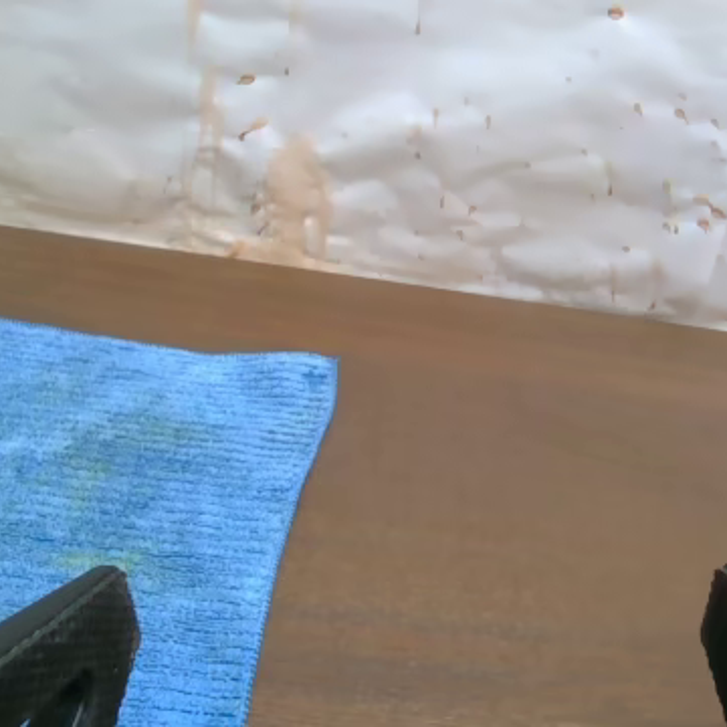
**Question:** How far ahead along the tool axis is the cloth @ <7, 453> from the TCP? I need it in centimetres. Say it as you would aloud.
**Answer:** twenty centimetres

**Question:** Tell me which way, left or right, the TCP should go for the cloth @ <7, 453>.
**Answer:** left

